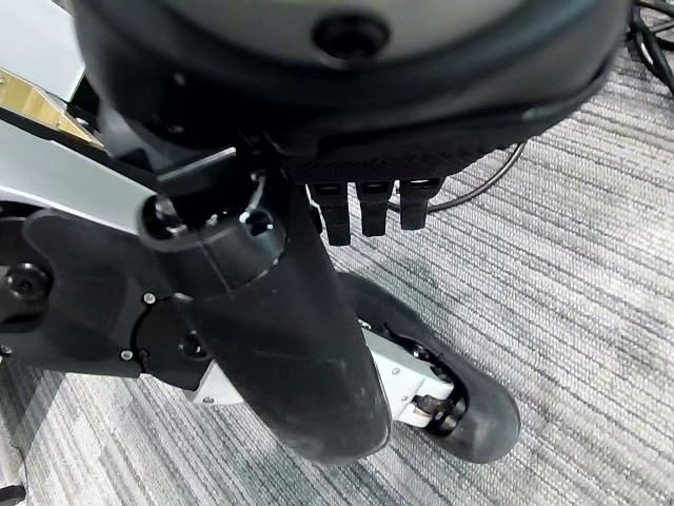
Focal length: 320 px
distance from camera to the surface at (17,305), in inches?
4.2 inches.
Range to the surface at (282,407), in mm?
87 millimeters.
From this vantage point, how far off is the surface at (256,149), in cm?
5.8 centimeters.
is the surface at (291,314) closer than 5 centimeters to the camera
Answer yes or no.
No.
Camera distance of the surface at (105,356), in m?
0.125 meters.
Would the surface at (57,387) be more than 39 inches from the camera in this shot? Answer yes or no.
No.
